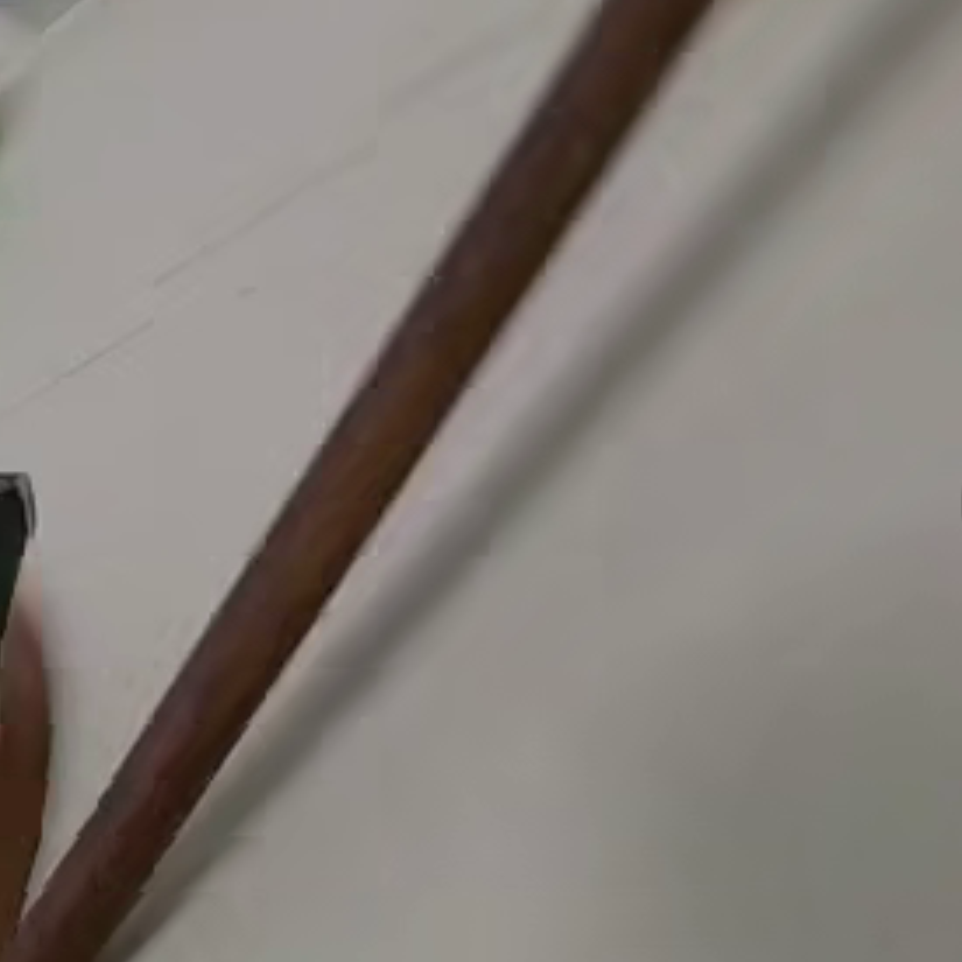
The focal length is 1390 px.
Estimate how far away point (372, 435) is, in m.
0.170
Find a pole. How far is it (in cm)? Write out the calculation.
Position in the image: (487, 271)
Edges: (439, 256), (515, 305)
Span in the image = sqrt((515 - 439)^2 + (305 - 256)^2) = 90 px
True span: about 1.1 cm
Depth = focal length * true span / span in the image = 1390 * 1.1 / 90 = 17.0 cm
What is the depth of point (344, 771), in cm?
18.5
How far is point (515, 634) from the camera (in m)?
0.174
